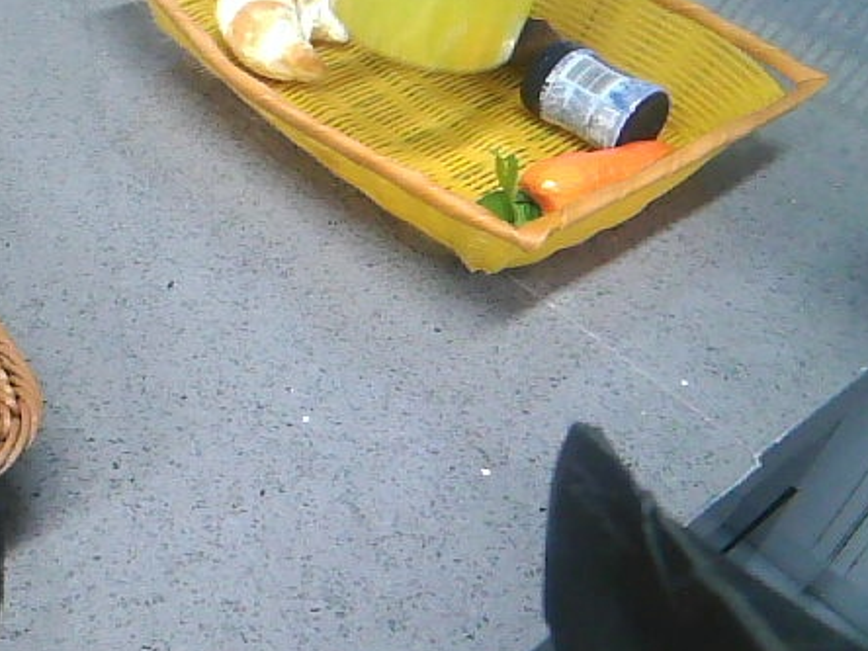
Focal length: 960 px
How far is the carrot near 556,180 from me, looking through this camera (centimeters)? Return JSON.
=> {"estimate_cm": 49.5}
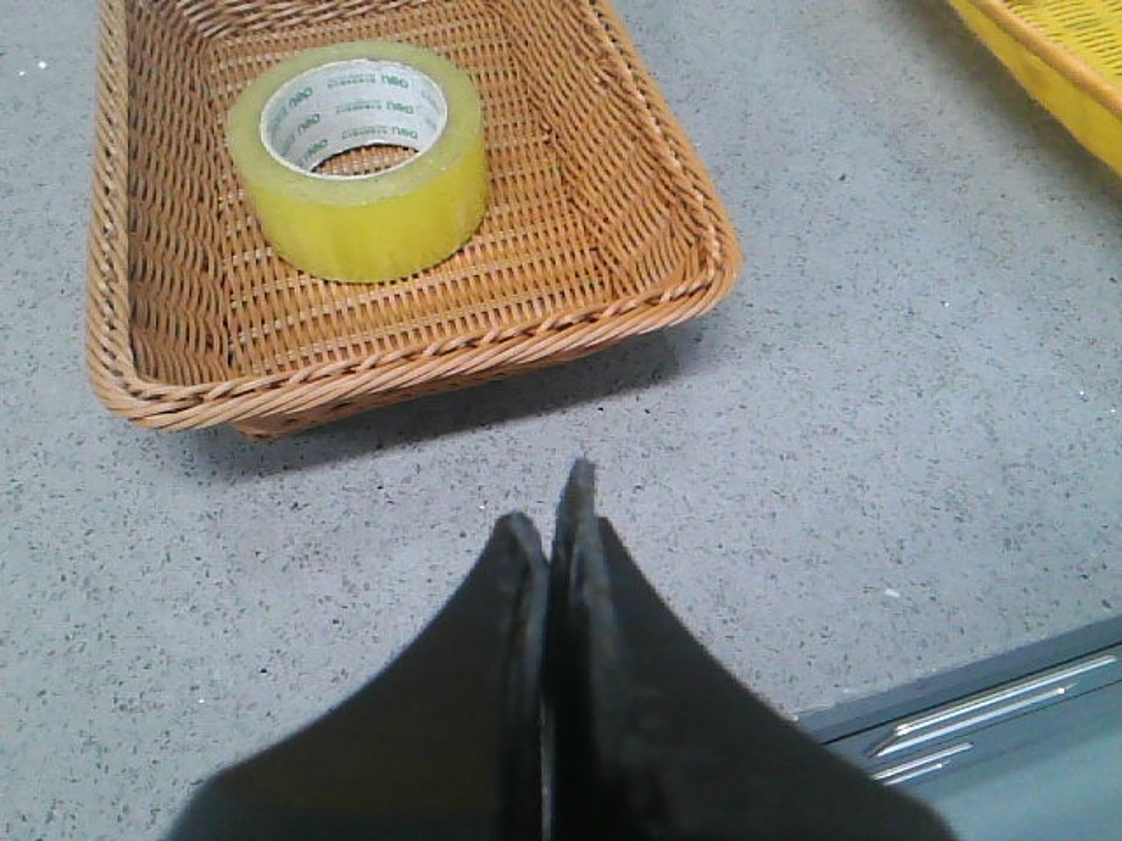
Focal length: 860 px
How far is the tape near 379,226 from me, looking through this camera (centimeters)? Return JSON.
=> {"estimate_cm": 36.3}
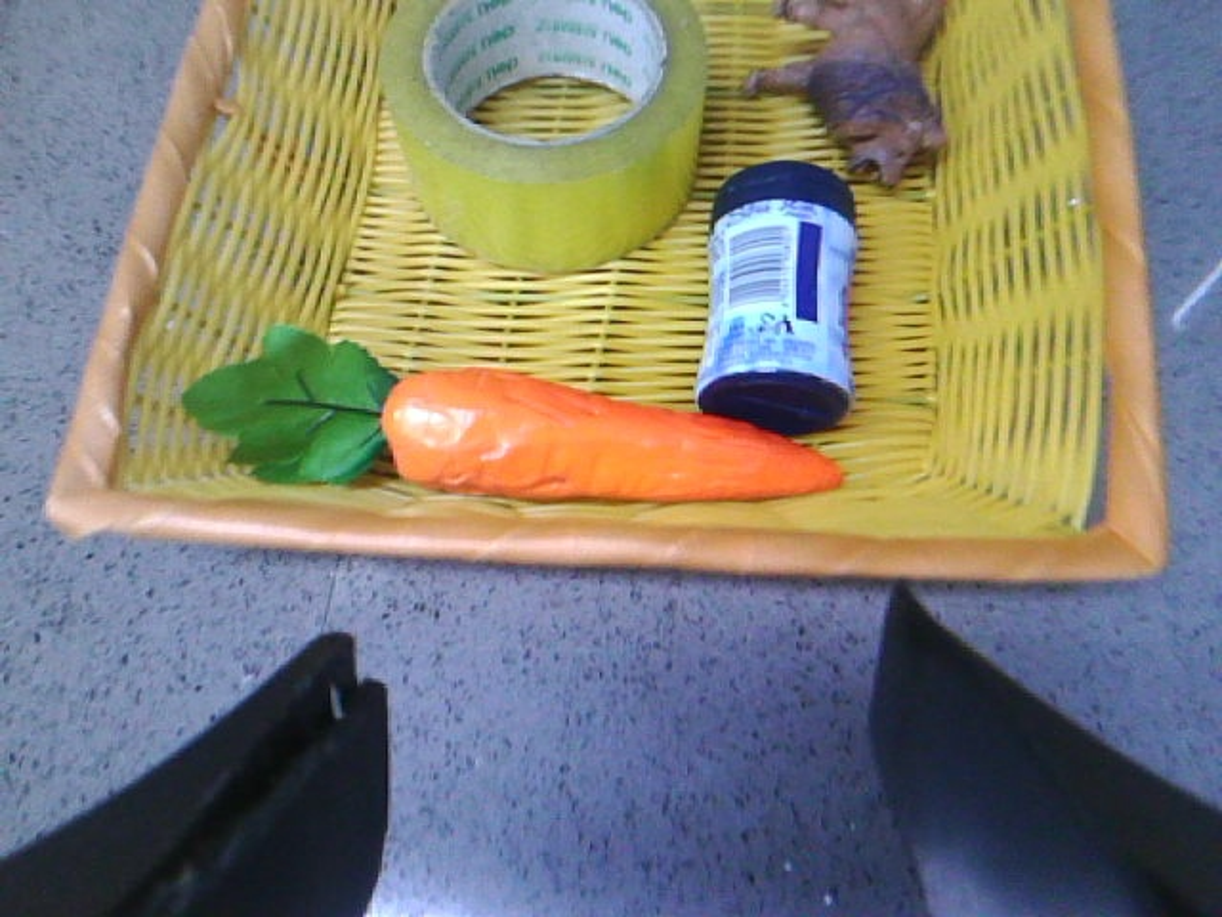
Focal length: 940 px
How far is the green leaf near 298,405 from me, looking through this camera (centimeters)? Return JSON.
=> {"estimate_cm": 27.5}
